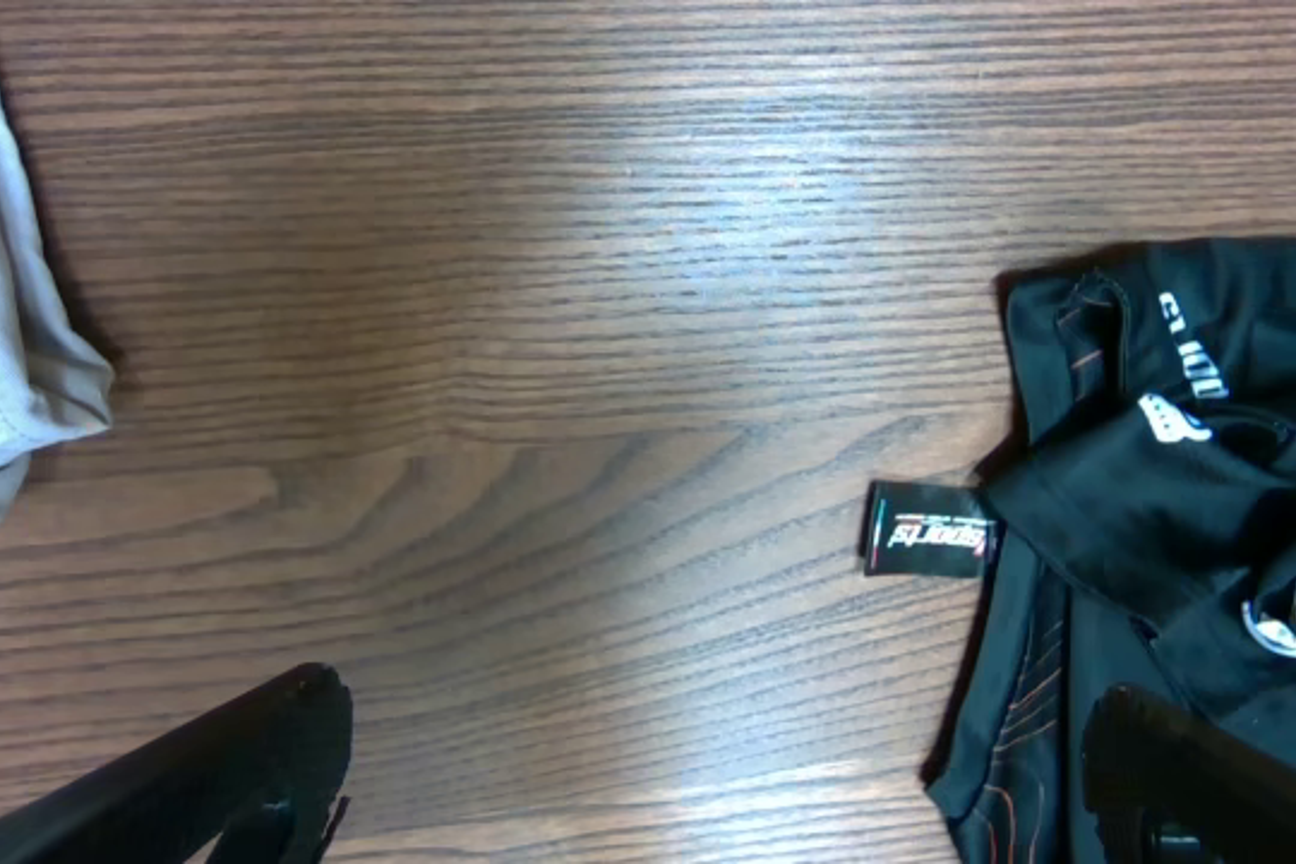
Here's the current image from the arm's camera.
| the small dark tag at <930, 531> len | 4.4 centimeters |
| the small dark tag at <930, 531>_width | 2.9 centimeters |
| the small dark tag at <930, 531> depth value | 24.5 centimeters |
